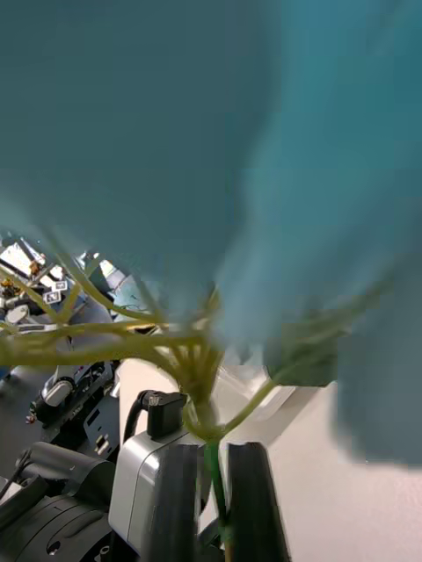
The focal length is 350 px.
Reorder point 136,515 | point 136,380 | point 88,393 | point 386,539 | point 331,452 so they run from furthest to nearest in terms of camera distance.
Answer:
1. point 88,393
2. point 136,380
3. point 331,452
4. point 386,539
5. point 136,515

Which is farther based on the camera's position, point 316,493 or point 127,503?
point 316,493

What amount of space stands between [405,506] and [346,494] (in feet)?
0.19

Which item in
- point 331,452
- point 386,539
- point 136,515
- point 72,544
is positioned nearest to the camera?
point 136,515

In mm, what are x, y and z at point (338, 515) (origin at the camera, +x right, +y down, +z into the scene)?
(135, 238, 349)

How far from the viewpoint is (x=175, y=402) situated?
14.5 centimetres

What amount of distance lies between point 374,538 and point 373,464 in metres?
0.07

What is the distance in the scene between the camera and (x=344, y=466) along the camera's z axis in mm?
378

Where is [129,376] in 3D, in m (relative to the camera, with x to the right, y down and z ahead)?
(-0.189, 0.231, 0.847)

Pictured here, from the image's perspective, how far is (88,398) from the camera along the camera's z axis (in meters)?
2.29

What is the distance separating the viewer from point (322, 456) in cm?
40.1

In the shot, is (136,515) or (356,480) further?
(356,480)

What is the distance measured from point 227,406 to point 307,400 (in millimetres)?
128

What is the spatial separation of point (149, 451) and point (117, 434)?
187.5cm

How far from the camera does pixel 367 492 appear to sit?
34.6 centimetres

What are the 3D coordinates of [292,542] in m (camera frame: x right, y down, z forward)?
(0.091, 0.276, 0.361)

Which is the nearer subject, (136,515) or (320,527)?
(136,515)

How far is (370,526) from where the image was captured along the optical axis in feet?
1.07

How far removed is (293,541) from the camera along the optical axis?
36.1 centimetres

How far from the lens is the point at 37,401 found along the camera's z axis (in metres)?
2.33

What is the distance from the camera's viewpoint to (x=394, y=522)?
316 millimetres

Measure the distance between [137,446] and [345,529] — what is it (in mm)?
315
